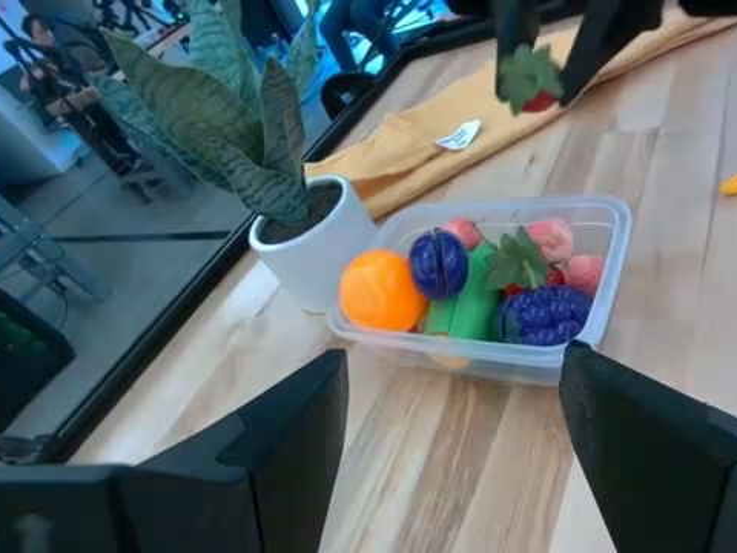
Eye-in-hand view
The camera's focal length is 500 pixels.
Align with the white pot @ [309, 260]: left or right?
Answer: left
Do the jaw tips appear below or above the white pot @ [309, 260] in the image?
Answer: below
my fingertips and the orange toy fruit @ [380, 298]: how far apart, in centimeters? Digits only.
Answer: 18.7
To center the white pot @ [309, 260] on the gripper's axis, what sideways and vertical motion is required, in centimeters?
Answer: left: 8.3, down: 5.8
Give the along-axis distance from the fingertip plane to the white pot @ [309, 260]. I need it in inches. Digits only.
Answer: 10.4
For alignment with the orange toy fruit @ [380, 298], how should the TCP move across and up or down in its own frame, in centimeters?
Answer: left: 2.5, down: 5.4
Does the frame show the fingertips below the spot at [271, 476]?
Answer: no
